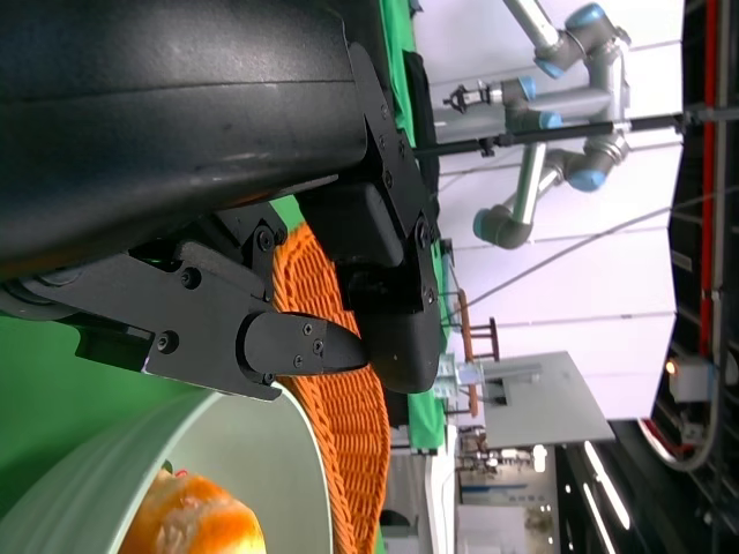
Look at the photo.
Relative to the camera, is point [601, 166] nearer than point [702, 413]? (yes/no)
yes
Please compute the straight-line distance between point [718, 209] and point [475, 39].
Best guess: 3.24 m.
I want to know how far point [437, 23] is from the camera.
It's about 1.62 m away.
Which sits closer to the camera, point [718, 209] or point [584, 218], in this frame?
Point [584, 218] is closest.
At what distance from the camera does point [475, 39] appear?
It's roughly 1.62 m from the lens.
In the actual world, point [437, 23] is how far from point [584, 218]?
They're about 0.96 m apart.
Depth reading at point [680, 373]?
It's about 4.54 m away.
